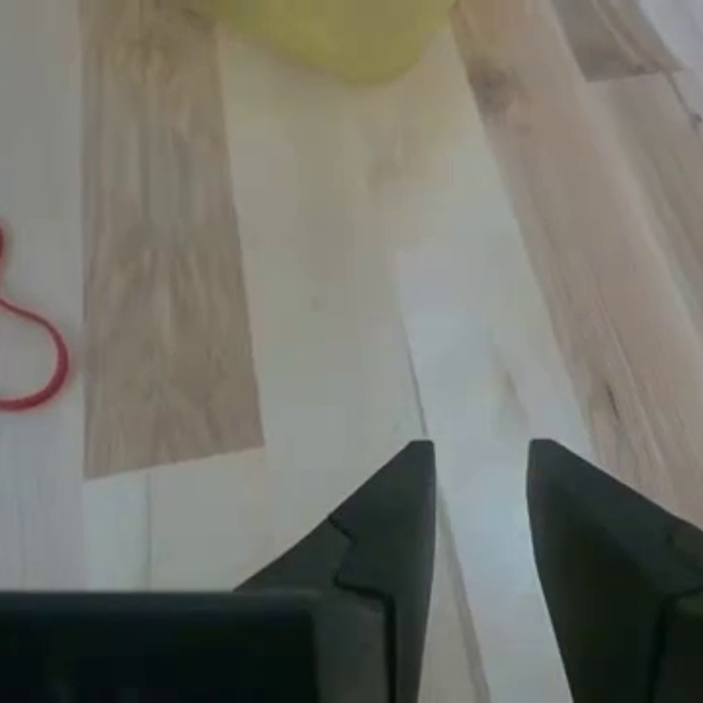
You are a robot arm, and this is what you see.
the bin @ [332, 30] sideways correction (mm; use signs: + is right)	-43
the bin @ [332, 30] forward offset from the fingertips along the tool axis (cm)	15.7
